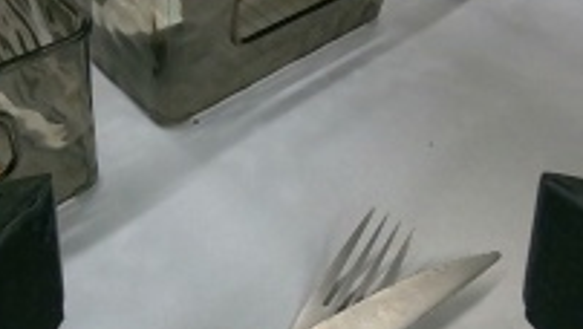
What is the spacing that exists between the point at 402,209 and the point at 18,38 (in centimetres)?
17.1

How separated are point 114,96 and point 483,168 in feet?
0.555

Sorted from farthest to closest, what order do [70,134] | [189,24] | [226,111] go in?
1. [226,111]
2. [189,24]
3. [70,134]

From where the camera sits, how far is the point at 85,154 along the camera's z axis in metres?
0.227

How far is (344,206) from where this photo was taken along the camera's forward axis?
0.849ft

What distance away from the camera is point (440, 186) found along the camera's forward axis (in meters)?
0.274

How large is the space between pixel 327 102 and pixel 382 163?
1.64 inches

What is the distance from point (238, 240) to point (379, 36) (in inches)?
6.09

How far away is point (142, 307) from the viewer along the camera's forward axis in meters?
0.214

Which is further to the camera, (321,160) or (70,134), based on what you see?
(321,160)

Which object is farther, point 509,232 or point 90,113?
point 509,232

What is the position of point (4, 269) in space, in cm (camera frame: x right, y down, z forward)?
(-3.5, 1.3, 7.4)

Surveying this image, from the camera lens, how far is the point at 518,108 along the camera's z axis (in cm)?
31.7

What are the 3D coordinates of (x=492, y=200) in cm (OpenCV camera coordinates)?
(8.5, 1.5, 27.4)

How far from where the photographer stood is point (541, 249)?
0.095m

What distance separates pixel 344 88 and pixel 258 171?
0.234 ft

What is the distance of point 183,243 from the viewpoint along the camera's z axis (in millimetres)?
234

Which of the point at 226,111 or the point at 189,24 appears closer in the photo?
the point at 189,24

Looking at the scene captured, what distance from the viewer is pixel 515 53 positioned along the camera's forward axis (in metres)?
0.347

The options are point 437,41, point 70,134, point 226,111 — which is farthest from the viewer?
point 437,41

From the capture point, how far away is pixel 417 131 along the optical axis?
0.967 ft

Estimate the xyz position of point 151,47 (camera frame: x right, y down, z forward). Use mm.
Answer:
(-55, -46, 241)

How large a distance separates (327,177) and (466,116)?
8.4 cm
